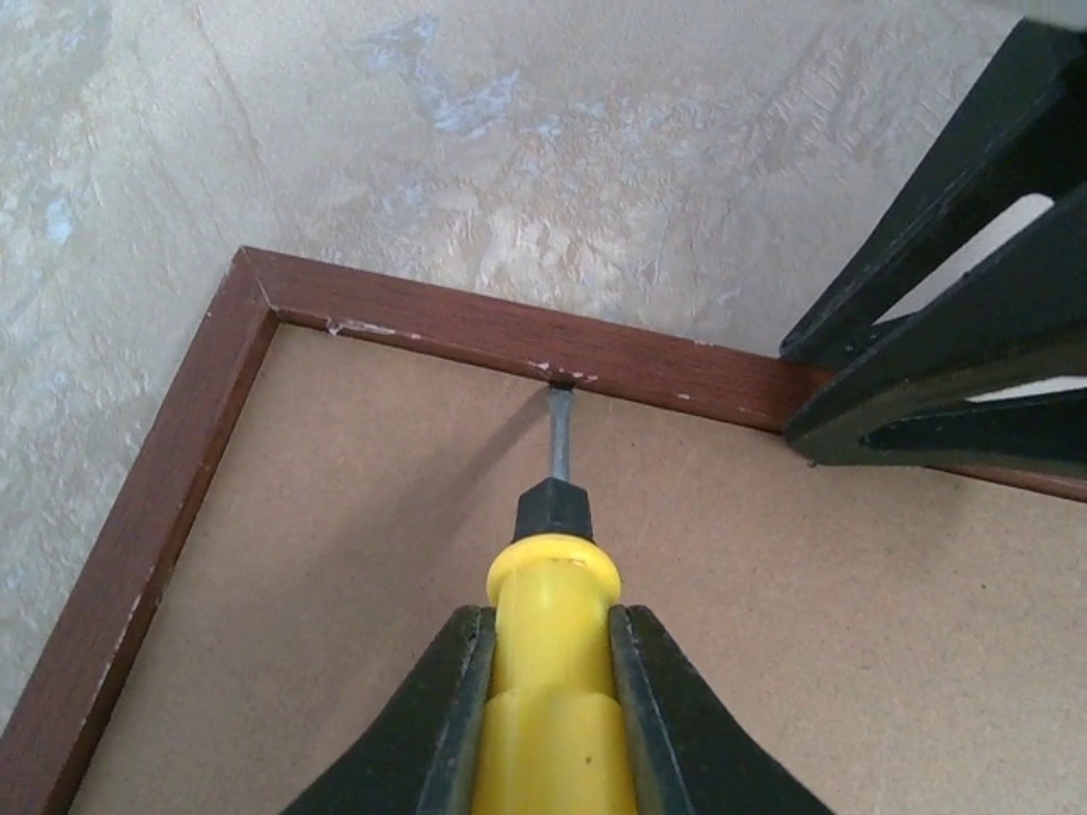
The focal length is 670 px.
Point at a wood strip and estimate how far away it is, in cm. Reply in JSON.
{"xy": [73, 688], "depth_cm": 13.6}
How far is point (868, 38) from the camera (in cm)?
20.6
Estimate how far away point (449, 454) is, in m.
0.156
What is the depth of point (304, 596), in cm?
14.6
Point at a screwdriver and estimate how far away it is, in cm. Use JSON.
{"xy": [552, 742], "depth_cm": 5.7}
